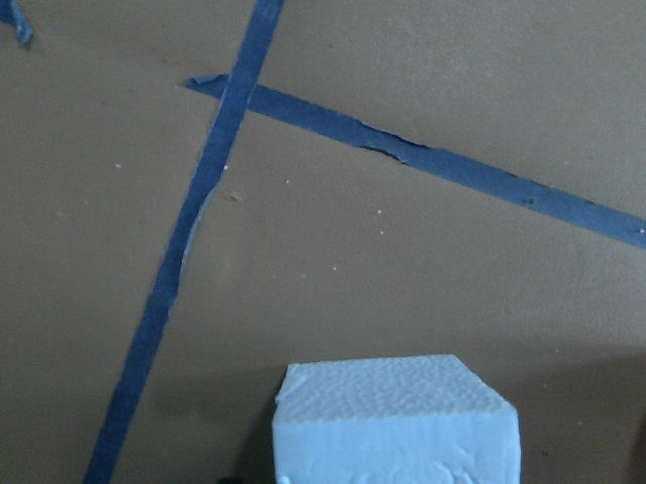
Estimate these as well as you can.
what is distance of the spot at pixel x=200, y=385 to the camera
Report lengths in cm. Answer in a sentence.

That's 17 centimetres.

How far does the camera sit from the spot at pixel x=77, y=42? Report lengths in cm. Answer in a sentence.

The depth is 17 centimetres.

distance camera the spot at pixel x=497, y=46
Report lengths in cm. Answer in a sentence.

I'd estimate 17 centimetres.

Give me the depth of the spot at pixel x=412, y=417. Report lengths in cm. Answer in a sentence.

It's about 11 centimetres away.

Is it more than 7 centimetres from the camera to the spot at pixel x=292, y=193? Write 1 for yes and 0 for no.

1

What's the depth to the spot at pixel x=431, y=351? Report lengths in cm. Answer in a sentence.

Its depth is about 17 centimetres.

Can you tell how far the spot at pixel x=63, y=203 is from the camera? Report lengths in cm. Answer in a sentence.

The spot at pixel x=63, y=203 sits about 17 centimetres away.

